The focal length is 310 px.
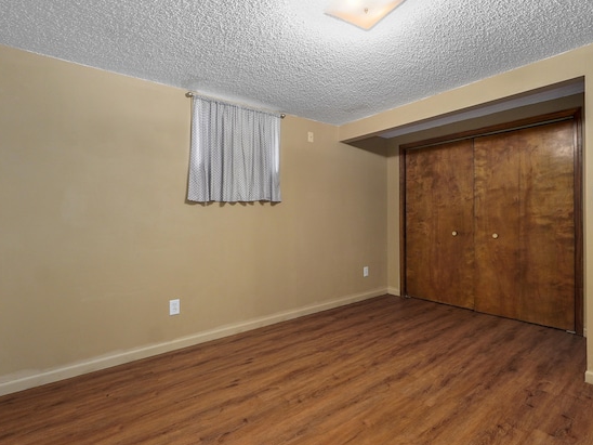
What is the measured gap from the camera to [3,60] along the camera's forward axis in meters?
2.11

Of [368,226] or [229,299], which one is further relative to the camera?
[368,226]

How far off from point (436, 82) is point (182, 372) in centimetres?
300

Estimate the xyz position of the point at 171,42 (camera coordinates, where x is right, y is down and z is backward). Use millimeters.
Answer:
(-783, -1136, -2035)

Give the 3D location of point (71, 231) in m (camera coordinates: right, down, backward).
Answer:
(-1.59, 0.06, -2.33)

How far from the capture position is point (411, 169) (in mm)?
4161

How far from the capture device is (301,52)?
6.96ft

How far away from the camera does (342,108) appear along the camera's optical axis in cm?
324

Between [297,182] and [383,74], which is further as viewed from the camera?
[297,182]

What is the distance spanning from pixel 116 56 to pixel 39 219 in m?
1.22

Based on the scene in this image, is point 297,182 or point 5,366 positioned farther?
point 297,182

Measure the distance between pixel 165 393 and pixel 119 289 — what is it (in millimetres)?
894

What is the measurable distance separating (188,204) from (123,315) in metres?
1.01

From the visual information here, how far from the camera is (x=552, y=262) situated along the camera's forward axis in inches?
115

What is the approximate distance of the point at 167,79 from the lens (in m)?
2.58

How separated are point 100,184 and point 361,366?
237cm

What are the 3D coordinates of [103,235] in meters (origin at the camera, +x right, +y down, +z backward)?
(-1.43, 0.10, -2.43)

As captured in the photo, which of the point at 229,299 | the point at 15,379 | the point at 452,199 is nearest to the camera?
the point at 15,379

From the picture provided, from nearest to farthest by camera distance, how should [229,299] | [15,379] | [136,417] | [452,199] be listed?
1. [136,417]
2. [15,379]
3. [229,299]
4. [452,199]

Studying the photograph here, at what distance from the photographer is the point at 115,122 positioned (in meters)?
2.49

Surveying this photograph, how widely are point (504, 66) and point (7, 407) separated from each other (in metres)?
3.96

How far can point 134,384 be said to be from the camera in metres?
2.18

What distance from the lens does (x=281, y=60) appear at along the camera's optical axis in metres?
2.23
